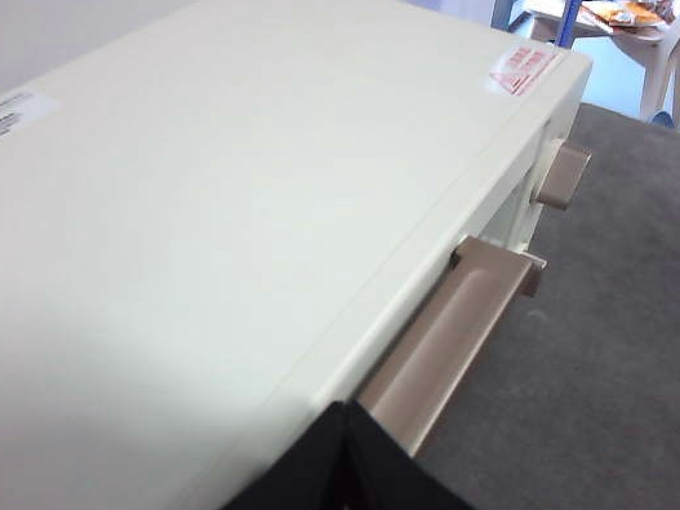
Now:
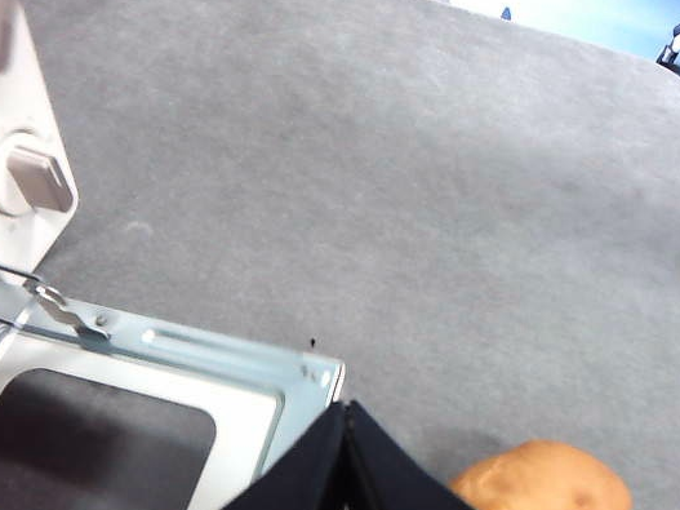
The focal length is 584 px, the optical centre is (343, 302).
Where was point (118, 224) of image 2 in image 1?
[521, 309]
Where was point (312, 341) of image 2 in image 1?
out of view
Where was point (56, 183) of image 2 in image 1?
[540, 279]
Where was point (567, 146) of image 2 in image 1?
out of view
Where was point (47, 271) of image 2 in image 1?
hidden
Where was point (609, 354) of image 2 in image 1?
out of view
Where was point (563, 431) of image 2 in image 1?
out of view
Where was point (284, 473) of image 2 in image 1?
on the gripper
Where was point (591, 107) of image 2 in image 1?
out of view
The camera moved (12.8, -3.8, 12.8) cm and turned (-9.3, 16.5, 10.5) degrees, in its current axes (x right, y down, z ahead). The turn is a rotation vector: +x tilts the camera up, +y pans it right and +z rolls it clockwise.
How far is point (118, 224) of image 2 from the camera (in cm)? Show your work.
In image 1: (521, 309)
Lens distortion: small
Without the rotation = (521, 309) rotated by (9.3, -16.5, -10.5) degrees = (339, 199)
Shift in x = 339 − 118 = 221 px
Pixels from centre = 339 − 343 = -4 px
Depth = (focal length × move right − pixels from centre × move ahead) / shift = (584 × 12.8 − (-4) × 12.8) / 221 = (7475.2 − (-51.2)) / 221 = 7526.4 / 221 = 34.1 cm
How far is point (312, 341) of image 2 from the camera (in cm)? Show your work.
In image 1: out of view, so can't triangulate
Estimated depth ≈ 31.8 cm
